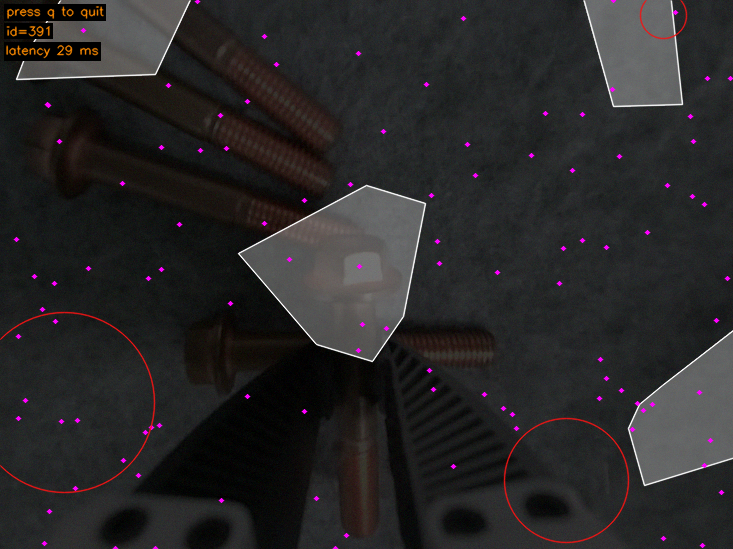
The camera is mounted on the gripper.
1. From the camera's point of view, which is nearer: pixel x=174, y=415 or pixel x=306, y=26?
pixel x=306, y=26
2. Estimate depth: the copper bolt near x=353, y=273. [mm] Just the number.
106
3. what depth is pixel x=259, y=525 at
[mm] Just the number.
74
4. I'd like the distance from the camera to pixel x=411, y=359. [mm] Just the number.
112
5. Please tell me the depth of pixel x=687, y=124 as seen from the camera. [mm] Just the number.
115
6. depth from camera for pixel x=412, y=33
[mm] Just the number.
114
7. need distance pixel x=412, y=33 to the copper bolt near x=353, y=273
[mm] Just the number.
55
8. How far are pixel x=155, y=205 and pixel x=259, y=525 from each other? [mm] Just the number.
82
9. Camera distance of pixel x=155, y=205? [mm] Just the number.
125
